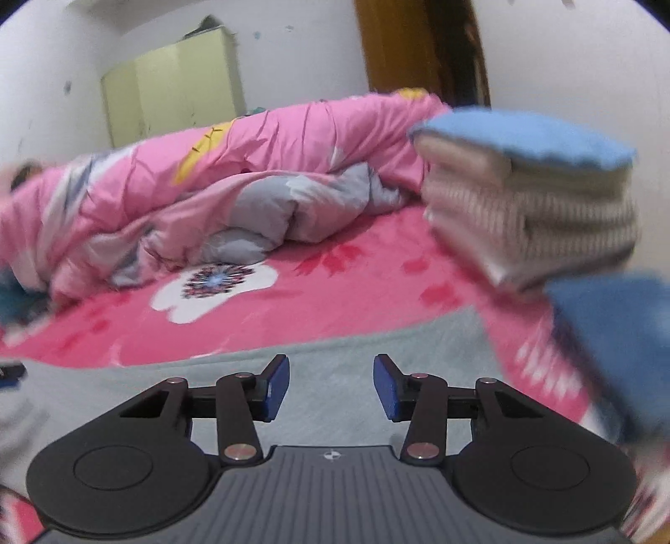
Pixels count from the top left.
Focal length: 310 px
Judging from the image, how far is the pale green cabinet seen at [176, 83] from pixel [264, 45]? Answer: 82.0 centimetres
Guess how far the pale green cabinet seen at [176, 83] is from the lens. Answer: 171.6 centimetres
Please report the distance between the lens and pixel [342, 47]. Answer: 199.3 centimetres
